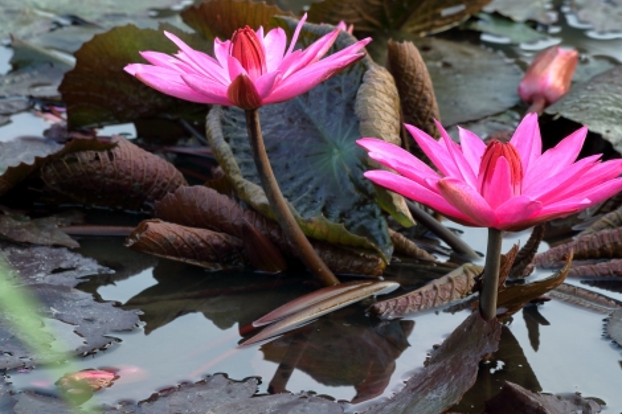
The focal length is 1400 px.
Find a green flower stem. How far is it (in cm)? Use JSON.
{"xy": [283, 204], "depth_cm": 85.1}
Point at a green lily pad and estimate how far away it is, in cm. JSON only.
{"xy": [312, 156], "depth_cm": 95.7}
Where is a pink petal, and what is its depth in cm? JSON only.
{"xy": [413, 192], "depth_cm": 73.4}
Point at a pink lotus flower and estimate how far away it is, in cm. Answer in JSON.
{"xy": [499, 175], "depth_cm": 71.7}
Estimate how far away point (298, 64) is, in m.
0.781
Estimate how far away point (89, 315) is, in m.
0.871
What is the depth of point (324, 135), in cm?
96.1
